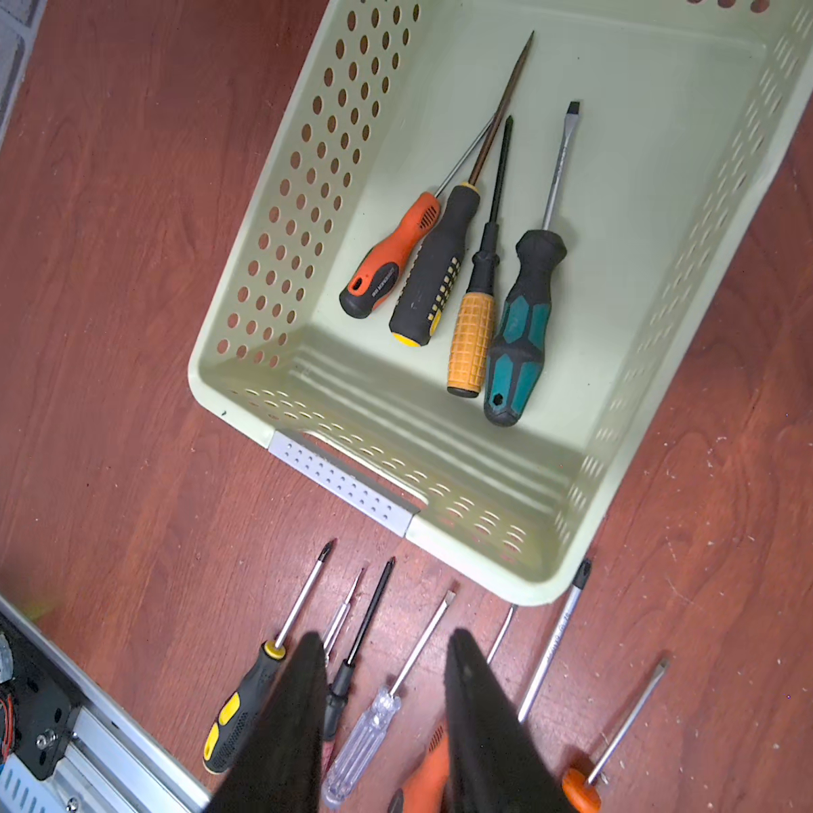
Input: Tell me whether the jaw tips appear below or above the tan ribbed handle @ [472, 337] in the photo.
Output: below
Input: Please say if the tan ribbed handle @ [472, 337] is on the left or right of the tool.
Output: right
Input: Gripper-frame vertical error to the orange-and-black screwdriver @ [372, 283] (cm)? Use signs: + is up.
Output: +2.4
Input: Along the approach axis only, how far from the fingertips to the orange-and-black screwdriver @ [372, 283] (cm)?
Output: 21.7
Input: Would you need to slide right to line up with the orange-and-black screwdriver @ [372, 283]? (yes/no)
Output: no
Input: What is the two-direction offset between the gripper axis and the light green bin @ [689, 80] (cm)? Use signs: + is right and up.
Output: [+15.6, +12.3]
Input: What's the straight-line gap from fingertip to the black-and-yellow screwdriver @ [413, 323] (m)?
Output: 0.194
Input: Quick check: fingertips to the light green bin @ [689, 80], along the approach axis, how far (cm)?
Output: 23.0
